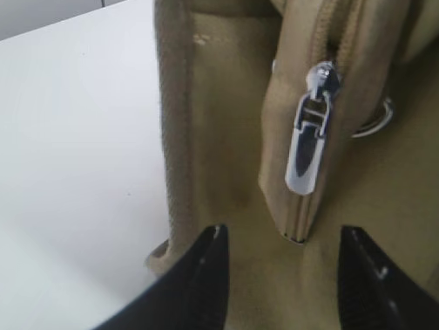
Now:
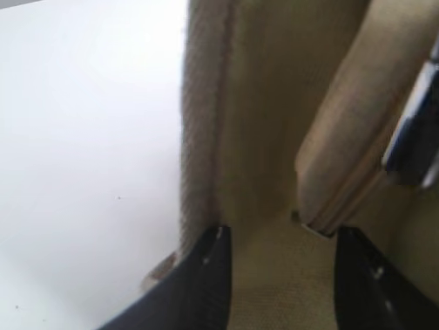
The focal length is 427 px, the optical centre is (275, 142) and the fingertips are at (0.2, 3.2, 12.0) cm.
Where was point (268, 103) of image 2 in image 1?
[223, 135]
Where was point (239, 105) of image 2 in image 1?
[201, 138]
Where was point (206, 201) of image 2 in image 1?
[187, 207]
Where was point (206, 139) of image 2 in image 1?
[182, 166]
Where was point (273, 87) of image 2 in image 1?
[225, 125]
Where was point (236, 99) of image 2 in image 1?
[199, 134]
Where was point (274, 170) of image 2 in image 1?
[234, 177]
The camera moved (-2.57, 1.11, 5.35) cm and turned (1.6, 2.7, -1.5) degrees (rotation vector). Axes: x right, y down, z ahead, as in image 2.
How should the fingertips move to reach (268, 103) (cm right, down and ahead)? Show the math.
Same point in image 1: (223, 135)
Lens distortion: small
With the camera's turn undone = (223, 135) rotated by (-1.6, -2.7, 1.5) degrees = (203, 145)
Disparity in x = 203 - 268 = -65 px
Pixels from centre = 203 - 275 = -72 px
Depth = (focal length * move right - pixels from centre * move ahead) / disparity = (427 * (-2.57) - (-72) * 5.35) / (-65) = (-1097.39 - (-385.2)) / (-65) = -712.19 / (-65) = 11.0 cm
Right of the camera = (x - centre x) * depth / focal length = (268 - 275) * 11.0 / 427 = -0.2 cm
Down from the camera = (y - centre y) * depth / focal length = (103 - 142) * 11.0 / 427 = -1.0 cm
From the fingertips = (right, down, depth) - fingertips = (-0.2, -1.0, 11.0) - (0.2, 3.2, 12.0) = (-0.4, -4.2, -1.0) cm
Is that point where the fingertips would close? no
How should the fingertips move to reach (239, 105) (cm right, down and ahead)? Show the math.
Same point in image 1: (201, 138)
Lens distortion: small
With the camera's turn undone = (201, 138) rotated by (-1.6, -2.7, 1.5) degrees = (180, 148)
Disparity in x = 180 - 239 = -59 px
Pixels from centre = 180 - 275 = -95 px
Depth = (focal length * move right - pixels from centre * move ahead) / disparity = (427 * (-2.57) - (-95) * 5.35) / (-59) = (-1097.39 - (-508.25)) / (-59) = -589.14 / (-59) = 10.0 cm
Right of the camera = (x - centre x) * depth / focal length = (239 - 275) * 10.0 / 427 = -0.8 cm
Down from the camera = (y - centre y) * depth / focal length = (105 - 142) * 10.0 / 427 = -0.9 cm
From the fingertips = (right, down, depth) - fingertips = (-0.8, -0.9, 10.0) - (0.2, 3.2, 12.0) = (-1.0, -4.1, -2.0) cm
Is that point where the fingertips would close? no
